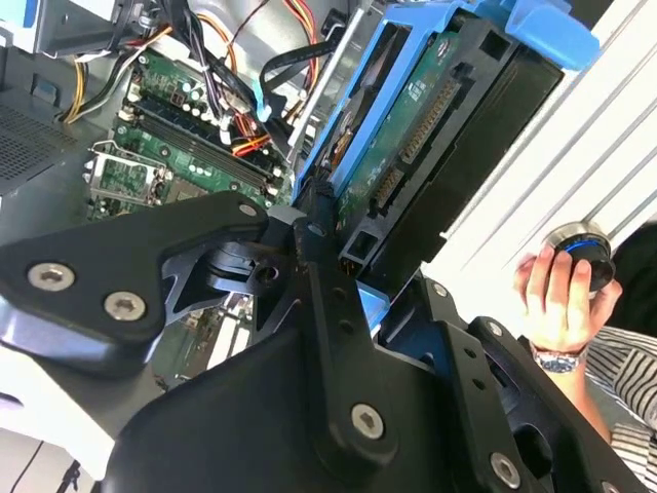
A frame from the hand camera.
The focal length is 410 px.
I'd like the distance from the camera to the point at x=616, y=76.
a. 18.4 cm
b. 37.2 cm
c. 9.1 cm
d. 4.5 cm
b.

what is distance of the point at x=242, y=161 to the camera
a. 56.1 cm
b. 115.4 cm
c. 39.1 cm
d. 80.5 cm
c.

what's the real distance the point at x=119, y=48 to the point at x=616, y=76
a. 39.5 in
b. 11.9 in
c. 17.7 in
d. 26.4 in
c.

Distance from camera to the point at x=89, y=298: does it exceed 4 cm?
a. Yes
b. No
a.

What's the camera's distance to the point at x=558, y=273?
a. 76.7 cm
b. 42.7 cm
b.

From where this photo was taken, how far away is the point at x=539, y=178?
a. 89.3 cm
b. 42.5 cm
b.

